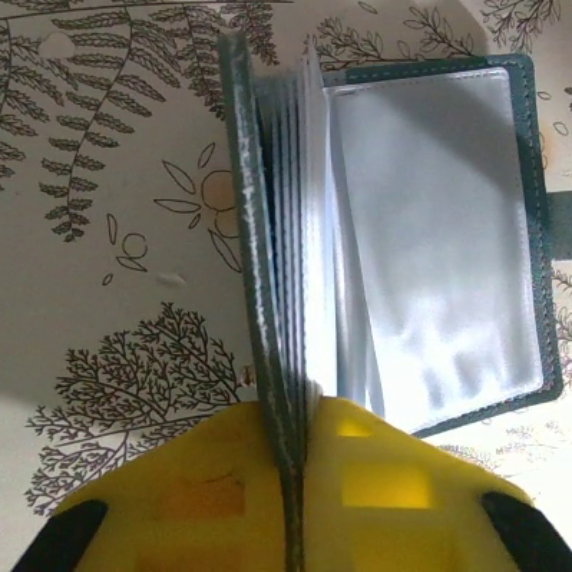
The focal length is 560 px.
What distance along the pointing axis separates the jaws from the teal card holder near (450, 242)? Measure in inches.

2.7 in

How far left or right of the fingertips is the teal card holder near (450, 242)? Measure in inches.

1.7 in to the right

